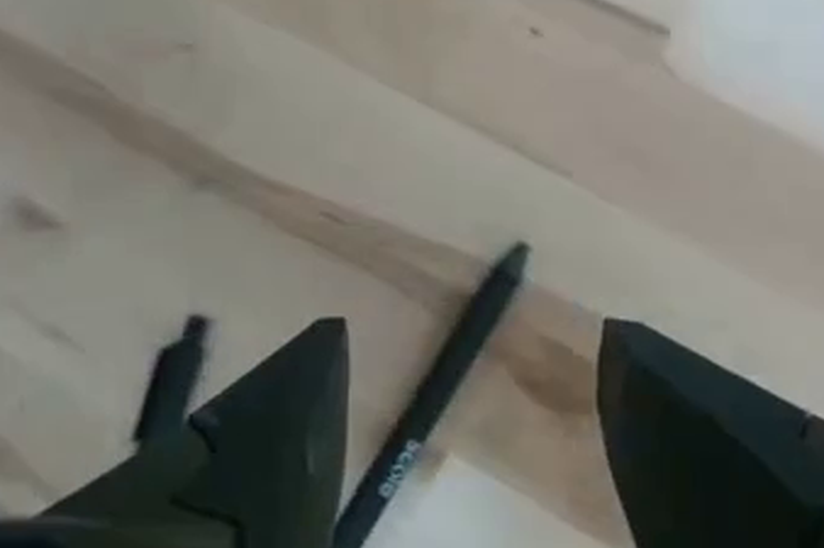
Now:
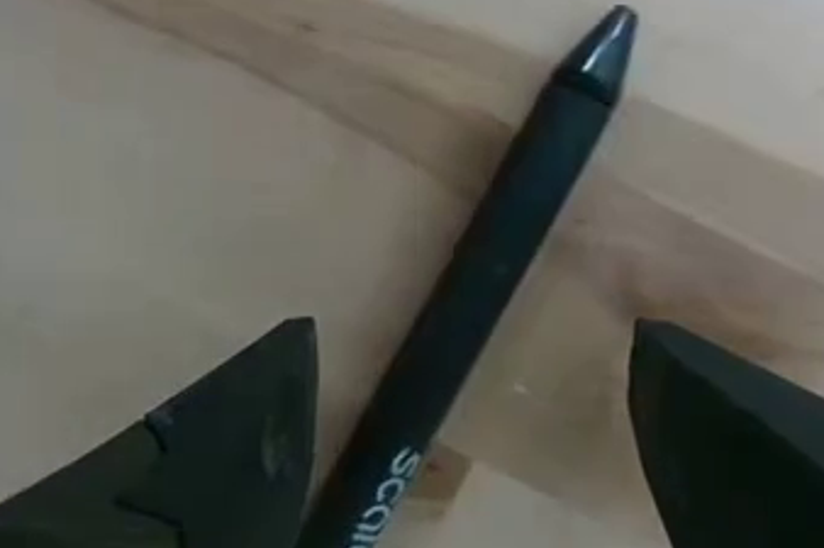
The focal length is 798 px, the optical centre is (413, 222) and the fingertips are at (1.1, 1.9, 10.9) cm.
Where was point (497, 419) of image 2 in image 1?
[460, 431]
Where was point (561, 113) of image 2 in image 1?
[494, 288]
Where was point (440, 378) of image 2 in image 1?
[432, 407]
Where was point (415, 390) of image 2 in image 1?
[420, 412]
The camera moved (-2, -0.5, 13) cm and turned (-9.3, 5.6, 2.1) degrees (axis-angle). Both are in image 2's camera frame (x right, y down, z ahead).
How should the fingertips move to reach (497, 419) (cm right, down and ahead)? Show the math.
In image 1: (460, 431)
Lens distortion: small
Corrected for the turn = (460, 431) rotated by (9.3, -5.6, -2.1) degrees = (387, 296)
Disparity in y = 296 - 419 = -123 px
Pixels from centre = 296 - 222 = 74 px
Depth = (focal length * move down - pixels from centre * move ahead) / disparity = (798 * (-0.5) - 74 * 13) / (-123) = (-399 - 962) / (-123) = -1361 / (-123) = 11.1 cm
Right of the camera = (x - centre x) * depth / focal length = (497 - 413) * 11.1 / 798 = 1.2 cm
Down from the camera = (y - centre y) * depth / focal length = (419 - 222) * 11.1 / 798 = 2.7 cm
Offset = (right, down, depth) - fingertips = (1.2, 2.7, 11.1) - (1.1, 1.9, 10.9) = (0.1, 0.8, 0.2) cm
If I closed now, would that point be between the fingertips? yes
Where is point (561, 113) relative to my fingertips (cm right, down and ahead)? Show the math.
In image 1: (494, 288)
Lens distortion: small
Corrected for the turn = (494, 288) rotated by (9.3, -5.6, -2.1) degrees = (416, 157)
Disparity in x = 416 - 561 = -145 px
Pixels from centre = 416 - 413 = 3 px
Depth = (focal length * move right - pixels from centre * move ahead) / disparity = (798 * (-2) - 3 * 13) / (-145) = (-1596 - 39) / (-145) = -1635 / (-145) = 11.3 cm
Right of the camera = (x - centre x) * depth / focal length = (561 - 413) * 11.3 / 798 = 2.1 cm
Down from the camera = (y - centre y) * depth / focal length = (113 - 222) * 11.3 / 798 = -1.5 cm
Offset = (right, down, depth) - fingertips = (2.1, -1.5, 11.3) - (1.1, 1.9, 10.9) = (1.0, -3.4, 0.4) cm
If I closed now, would that point be between the fingertips? no
